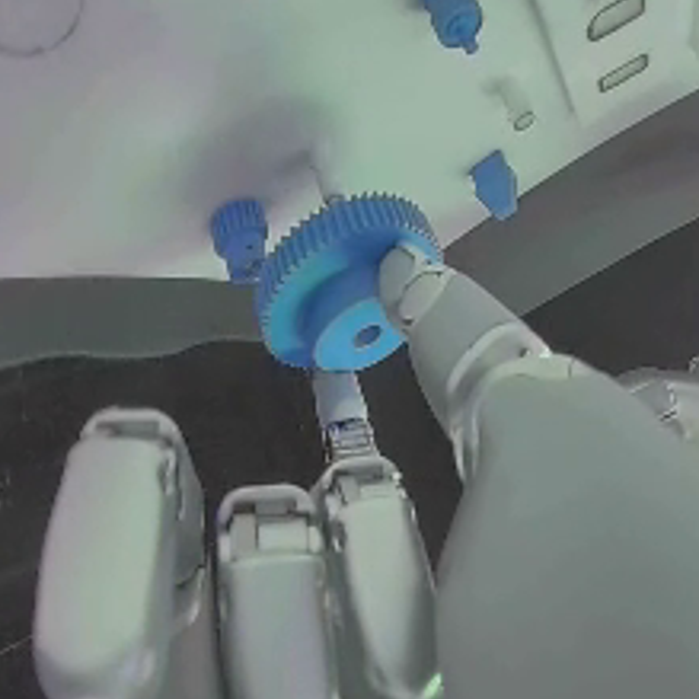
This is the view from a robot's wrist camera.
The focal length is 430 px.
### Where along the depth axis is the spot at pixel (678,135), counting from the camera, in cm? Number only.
23.0

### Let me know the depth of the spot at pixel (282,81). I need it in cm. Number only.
12.5

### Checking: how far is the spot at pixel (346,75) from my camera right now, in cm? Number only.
13.2

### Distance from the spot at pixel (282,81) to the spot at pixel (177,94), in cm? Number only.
3.1

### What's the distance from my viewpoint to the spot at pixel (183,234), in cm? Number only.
17.0

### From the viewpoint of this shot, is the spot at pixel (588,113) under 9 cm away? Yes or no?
No.

